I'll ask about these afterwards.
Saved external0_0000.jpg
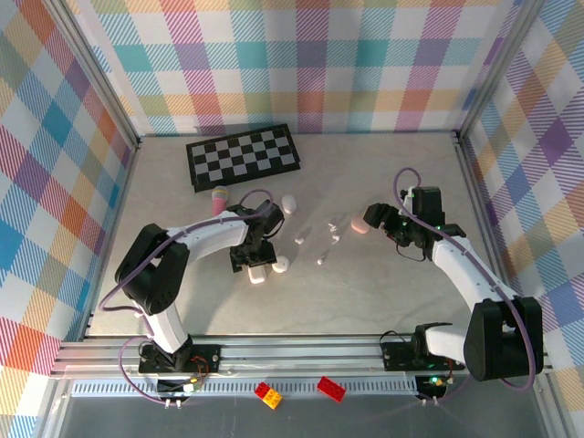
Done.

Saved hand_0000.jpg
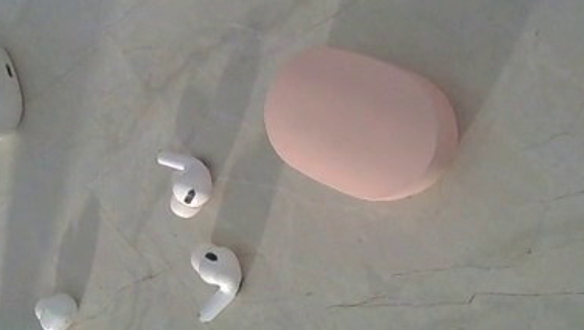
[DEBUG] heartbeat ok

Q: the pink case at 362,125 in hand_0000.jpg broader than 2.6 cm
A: yes
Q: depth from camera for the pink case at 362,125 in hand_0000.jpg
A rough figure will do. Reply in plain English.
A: The z-distance from the camera to the pink case at 362,125 in hand_0000.jpg is 18 cm.
